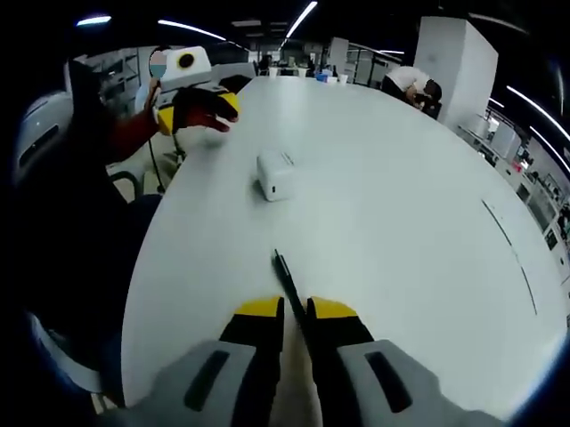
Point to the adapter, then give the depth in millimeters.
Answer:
[275,174], 177 millimeters

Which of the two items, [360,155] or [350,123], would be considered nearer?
[360,155]

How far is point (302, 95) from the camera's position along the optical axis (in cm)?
62.2

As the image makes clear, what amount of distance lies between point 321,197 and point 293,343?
15.1 cm

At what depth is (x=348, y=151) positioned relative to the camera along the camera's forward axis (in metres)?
0.30

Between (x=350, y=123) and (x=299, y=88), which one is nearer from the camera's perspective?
(x=350, y=123)

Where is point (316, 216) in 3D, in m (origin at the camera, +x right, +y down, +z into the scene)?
(0.023, -0.002, 0.190)

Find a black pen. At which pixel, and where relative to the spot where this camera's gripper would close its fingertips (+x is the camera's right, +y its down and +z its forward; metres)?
[287,277], offset (-0.016, -0.010, 0.012)

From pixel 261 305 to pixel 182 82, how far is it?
0.29 meters

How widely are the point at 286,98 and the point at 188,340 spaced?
69.5cm

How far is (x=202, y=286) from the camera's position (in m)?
0.13

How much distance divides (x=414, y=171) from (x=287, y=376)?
0.35 m

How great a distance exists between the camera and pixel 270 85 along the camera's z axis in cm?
80.7

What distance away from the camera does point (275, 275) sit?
143 mm

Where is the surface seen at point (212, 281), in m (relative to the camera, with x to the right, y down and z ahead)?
(-0.064, 0.050, 0.134)

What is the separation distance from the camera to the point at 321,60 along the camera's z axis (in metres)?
4.50

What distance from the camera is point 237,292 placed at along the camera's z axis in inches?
5.15

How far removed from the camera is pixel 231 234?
0.549 ft
